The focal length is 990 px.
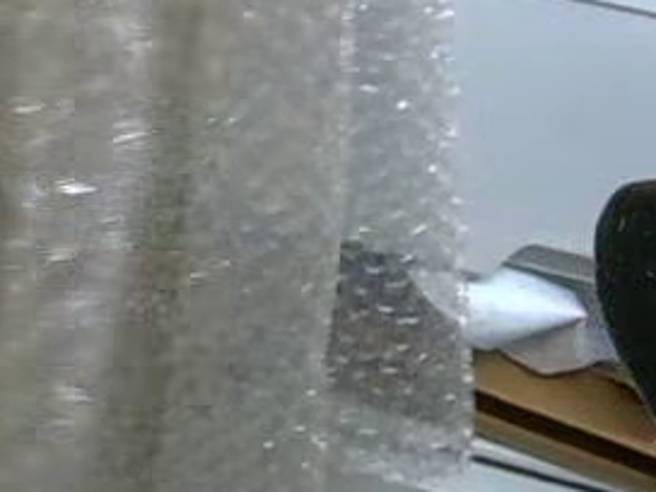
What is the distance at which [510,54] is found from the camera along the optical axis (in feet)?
1.29

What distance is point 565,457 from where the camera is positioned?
0.54 meters

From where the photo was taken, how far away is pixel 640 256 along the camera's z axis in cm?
9.9

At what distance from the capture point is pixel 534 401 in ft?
1.70

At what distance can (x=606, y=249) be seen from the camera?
0.346 feet

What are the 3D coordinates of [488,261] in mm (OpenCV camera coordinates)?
(71, 6, 453)

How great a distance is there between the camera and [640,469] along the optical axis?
53.1 cm

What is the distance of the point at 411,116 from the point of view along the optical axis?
391 mm

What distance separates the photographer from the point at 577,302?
480mm

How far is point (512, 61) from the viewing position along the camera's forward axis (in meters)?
0.39
